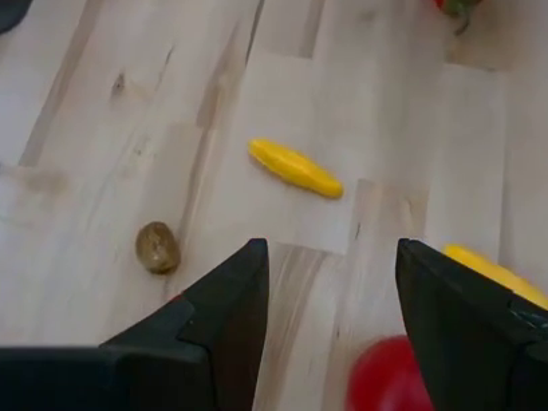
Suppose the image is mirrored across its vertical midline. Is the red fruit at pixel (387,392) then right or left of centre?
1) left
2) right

1) left

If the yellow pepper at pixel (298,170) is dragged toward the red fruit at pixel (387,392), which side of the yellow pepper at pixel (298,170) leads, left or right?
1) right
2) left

1) right

